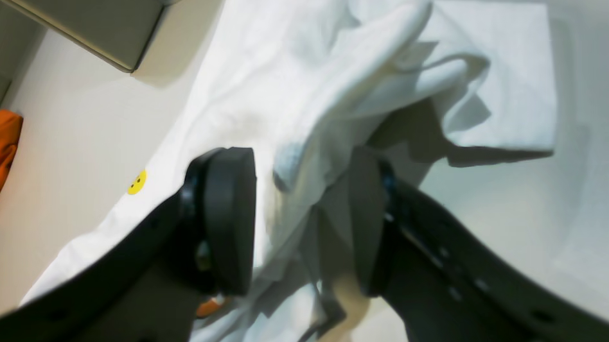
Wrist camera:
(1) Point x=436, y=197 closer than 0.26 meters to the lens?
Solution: Yes
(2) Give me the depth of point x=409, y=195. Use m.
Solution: 0.084 meters
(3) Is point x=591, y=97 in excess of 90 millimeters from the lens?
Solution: Yes
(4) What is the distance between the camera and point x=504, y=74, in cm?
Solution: 16.0 centimeters
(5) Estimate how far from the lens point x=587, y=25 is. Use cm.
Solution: 15.6 centimeters
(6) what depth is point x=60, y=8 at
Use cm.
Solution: 38.2 centimeters
